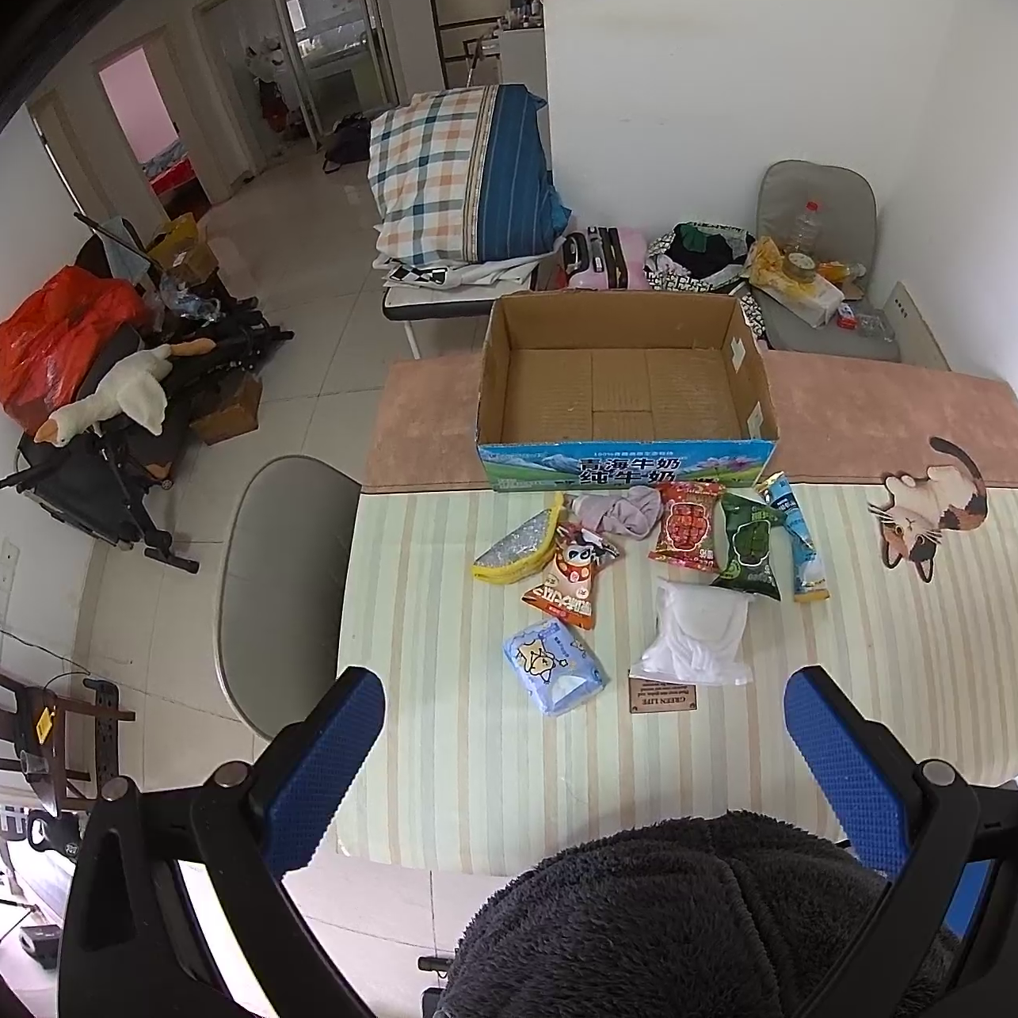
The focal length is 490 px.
Operator: Moving rightward in the image from the blue tube pack at x=798, y=539, is the gripper heading toward or away from the yellow pouch?
Robot: away from
Operator: A person faces the camera. To push the yellow pouch toward the blue tube pack at x=798, y=539, which way should they slide it, their right or left?
Robot: left
Operator: Measuring x from the photo's centre, increasing to the left, is the small brown card at x=664, y=695's horizontal error negative or positive?
Robot: negative
Operator: With 12 o'clock as straight ahead, which is closer to the direction of the small brown card at x=664, y=695 for a viewer at the camera looking where it looks: 9 o'clock or 3 o'clock?
Robot: 3 o'clock
Operator: Sliding the blue tissue pack at x=554, y=666 away from the green pack at x=751, y=547? Push it right or left, as the camera sees it?
Robot: left
